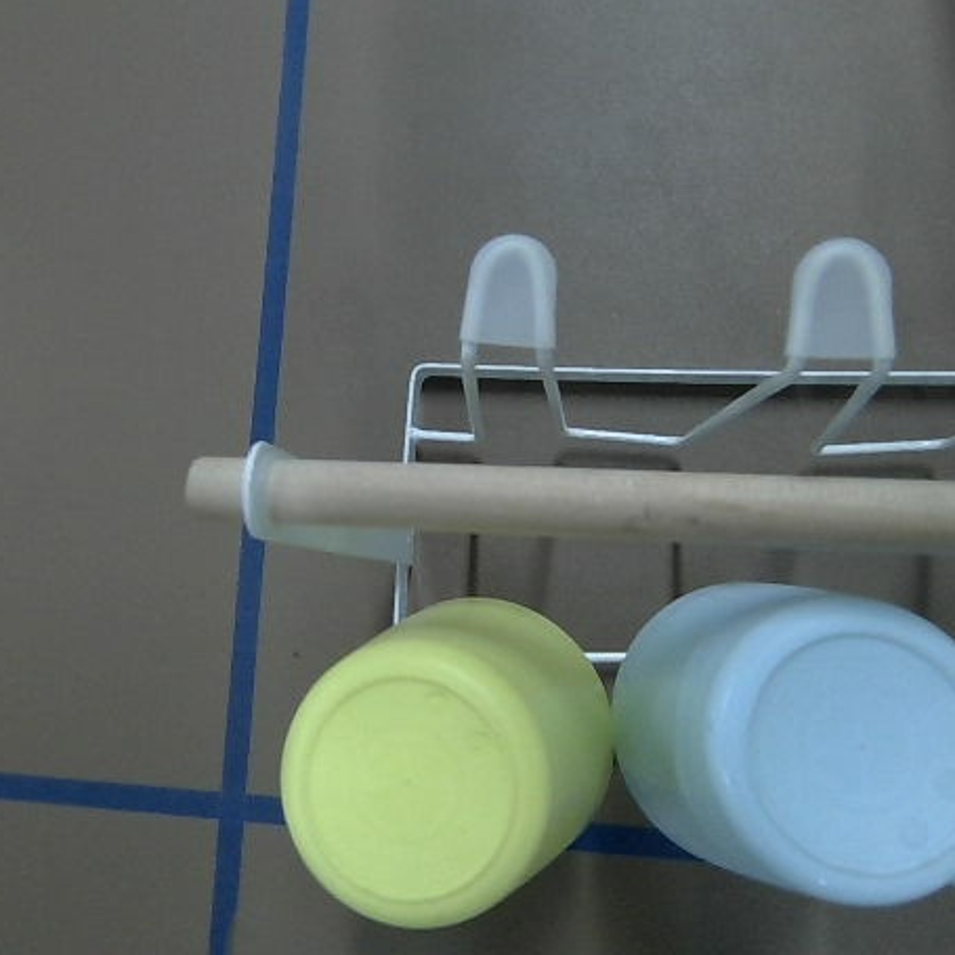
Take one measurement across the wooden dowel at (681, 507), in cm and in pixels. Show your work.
Physical size: about 1.2 cm
Edges: (681, 540), (683, 472)
Size in pixels = sqrt((683 - 681)^2 + (540 - 472)^2) = 68 px
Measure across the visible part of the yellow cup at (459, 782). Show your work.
Physical size: about 5.7 cm
Edges: (367, 643), (525, 880)
Size in pixels = sqrt((525 - 367)^2 + (880 - 643)^2) = 285 px
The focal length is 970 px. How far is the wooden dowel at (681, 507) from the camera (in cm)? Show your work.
Depth = focal length * physical size / size in pixels = 970 * 1.2 / 68 = 17.1 cm
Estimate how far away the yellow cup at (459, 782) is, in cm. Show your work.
Depth = focal length * physical size / size in pixels = 970 * 5.7 / 285 = 19.4 cm
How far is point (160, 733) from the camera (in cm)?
37.2
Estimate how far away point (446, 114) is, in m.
0.39
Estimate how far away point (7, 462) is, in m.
0.40
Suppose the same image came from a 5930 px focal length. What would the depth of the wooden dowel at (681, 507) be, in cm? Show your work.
Depth = focal length * physical size / size in pixels = 5930 * 1.2 / 68 = 104.6 cm
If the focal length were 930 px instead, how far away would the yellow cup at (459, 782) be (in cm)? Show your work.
Depth = focal length * physical size / size in pixels = 930 * 5.7 / 285 = 18.6 cm
